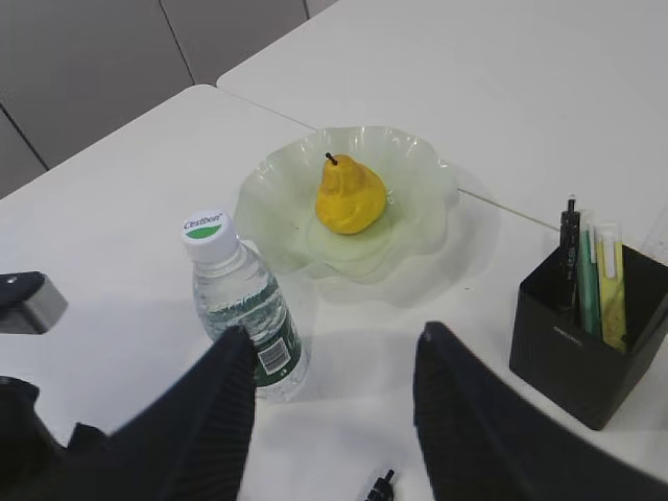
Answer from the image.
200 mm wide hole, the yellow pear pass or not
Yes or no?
Yes
